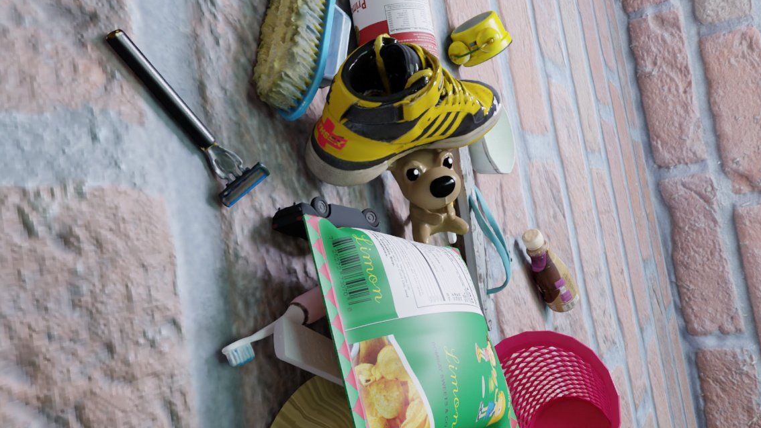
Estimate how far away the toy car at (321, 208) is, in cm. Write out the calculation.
Edge pixels: (271, 225), (375, 212)
Actual span across the view: about 9.2 cm
Apparent span = sqrt((375 - 271)^2 + (225 - 212)^2) = 105 px
Focal length: about 620 px
Distance = focal length * actual span / apparent span = 620 * 9.2 / 105 = 54.3 cm
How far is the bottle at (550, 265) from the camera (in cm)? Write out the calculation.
Edge pixels: (528, 229), (569, 311)
Actual span across the view: about 15.3 cm
Apparent span = sqrt((569 - 528)^2 + (311 - 229)^2) = 92 px
Distance = focal length * actual span / apparent span = 620 * 15.3 / 92 = 103.1 cm
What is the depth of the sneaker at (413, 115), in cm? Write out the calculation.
Edge pixels: (318, 118), (499, 117)
Actual span across the view: about 17.1 cm
Apparent span = sqrt((499 - 318)^2 + (118 - 117)^2) = 181 px
Distance = focal length * actual span / apparent span = 620 * 17.1 / 181 = 58.6 cm
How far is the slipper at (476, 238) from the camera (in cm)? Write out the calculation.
Edge pixels: (454, 151), (496, 333)
Actual span across the view: about 24.5 cm
Apparent span = sqrt((496 - 454)^2 + (333 - 151)^2) = 187 px
Distance = focal length * actual span / apparent span = 620 * 24.5 / 187 = 81.2 cm
